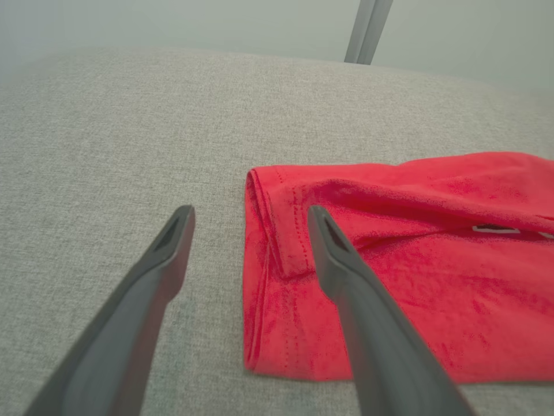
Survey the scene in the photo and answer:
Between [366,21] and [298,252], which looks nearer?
[298,252]

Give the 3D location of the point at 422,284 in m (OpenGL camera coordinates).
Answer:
(0.075, -0.039, -0.156)

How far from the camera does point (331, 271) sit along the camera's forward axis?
0.272ft

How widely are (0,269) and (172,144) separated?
13.0cm

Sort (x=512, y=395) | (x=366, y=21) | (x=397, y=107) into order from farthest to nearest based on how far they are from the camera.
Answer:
(x=366, y=21) > (x=397, y=107) > (x=512, y=395)

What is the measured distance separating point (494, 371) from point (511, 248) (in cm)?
7.4

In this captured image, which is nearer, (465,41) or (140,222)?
(140,222)

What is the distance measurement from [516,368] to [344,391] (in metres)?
0.08

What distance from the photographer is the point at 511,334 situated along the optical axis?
14.1 cm

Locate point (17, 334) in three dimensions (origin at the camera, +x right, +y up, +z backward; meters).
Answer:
(-0.120, -0.060, -0.116)

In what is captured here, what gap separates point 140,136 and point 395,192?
18.5cm

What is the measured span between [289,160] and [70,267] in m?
0.15

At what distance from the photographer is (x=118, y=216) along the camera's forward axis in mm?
160

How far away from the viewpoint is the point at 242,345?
13.1cm

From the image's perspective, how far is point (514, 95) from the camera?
36.0cm

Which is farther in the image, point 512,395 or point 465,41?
point 465,41

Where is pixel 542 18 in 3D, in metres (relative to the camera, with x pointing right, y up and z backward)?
(0.589, 0.418, -0.635)

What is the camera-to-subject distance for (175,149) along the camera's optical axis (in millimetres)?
203

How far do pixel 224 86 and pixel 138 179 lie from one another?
152 millimetres

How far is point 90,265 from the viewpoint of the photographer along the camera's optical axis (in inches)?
5.50

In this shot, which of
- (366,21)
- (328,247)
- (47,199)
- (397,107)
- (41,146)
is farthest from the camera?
(366,21)

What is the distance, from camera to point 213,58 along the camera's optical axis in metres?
0.34

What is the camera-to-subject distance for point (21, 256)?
0.14 m
